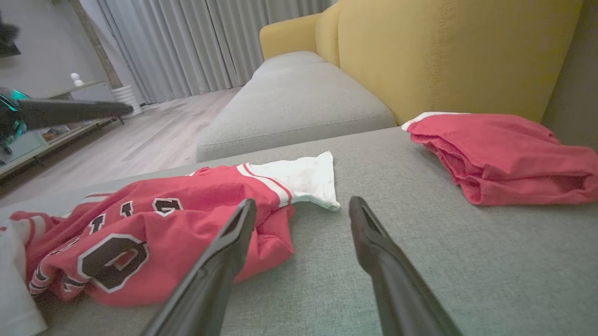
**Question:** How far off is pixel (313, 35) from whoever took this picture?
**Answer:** Somewhere near 238.9 centimeters.

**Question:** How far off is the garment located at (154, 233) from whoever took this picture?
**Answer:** Somewhere near 15.3 centimeters.

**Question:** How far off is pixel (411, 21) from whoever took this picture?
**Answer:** Somewhere near 49.7 centimeters.

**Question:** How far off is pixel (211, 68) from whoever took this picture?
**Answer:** Somewhere near 332.3 centimeters.

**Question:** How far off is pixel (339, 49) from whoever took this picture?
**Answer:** Somewhere near 134.0 centimeters.

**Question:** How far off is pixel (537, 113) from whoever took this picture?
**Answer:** Somewhere near 49.5 centimeters.

